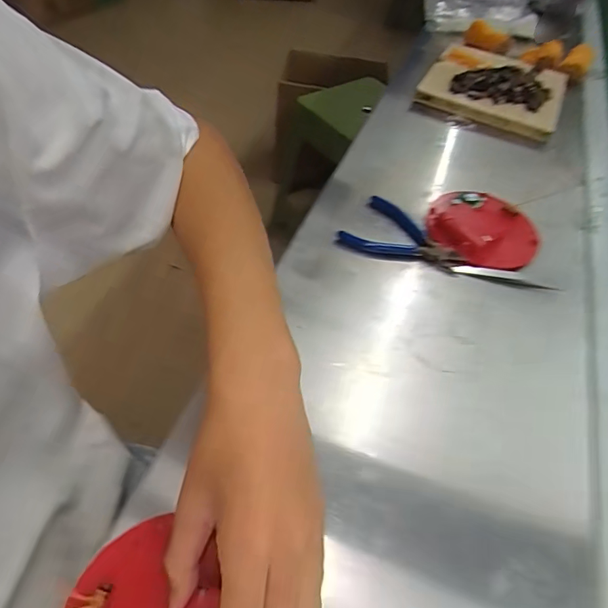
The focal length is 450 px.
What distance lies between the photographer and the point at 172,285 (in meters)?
0.906

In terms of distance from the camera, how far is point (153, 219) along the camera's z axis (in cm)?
31.8

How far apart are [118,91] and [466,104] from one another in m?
0.524

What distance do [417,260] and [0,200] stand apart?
0.351 meters

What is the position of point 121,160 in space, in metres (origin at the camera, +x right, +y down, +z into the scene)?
(-0.109, -0.086, 0.268)

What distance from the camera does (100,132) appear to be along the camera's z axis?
0.818ft

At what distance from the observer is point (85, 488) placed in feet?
1.268

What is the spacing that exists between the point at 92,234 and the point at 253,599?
22.7cm

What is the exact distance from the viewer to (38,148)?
22.7cm

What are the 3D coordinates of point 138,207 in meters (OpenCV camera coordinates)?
(-0.110, -0.064, 0.297)

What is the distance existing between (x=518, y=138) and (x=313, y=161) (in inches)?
27.08

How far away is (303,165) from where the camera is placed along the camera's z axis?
4.185 ft

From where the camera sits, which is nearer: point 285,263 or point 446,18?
point 285,263

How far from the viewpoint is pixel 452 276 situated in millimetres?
446

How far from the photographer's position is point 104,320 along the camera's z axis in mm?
913

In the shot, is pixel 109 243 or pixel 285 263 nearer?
pixel 109 243

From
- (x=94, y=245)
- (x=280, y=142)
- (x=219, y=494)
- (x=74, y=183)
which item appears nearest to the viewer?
(x=219, y=494)

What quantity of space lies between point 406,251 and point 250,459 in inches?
11.62

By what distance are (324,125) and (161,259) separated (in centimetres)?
53.0

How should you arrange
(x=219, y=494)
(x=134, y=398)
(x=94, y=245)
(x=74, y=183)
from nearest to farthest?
1. (x=219, y=494)
2. (x=74, y=183)
3. (x=94, y=245)
4. (x=134, y=398)

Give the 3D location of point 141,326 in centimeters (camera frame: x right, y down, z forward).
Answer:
(-33.5, 4.7, 92.4)

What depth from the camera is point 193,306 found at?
923mm

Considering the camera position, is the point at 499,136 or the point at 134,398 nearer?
the point at 499,136
